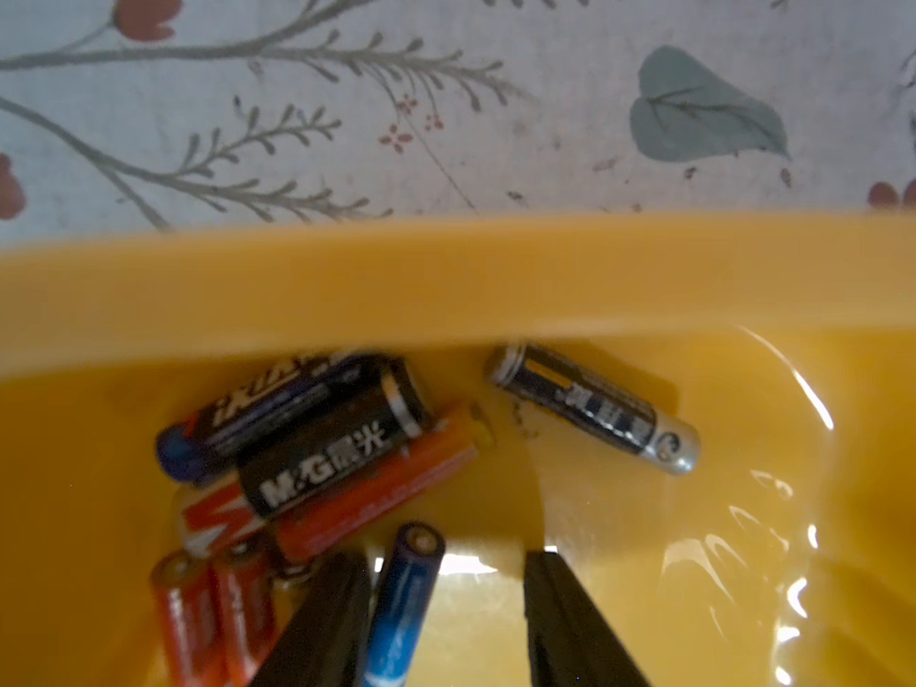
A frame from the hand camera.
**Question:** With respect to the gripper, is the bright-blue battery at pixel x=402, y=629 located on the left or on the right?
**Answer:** left

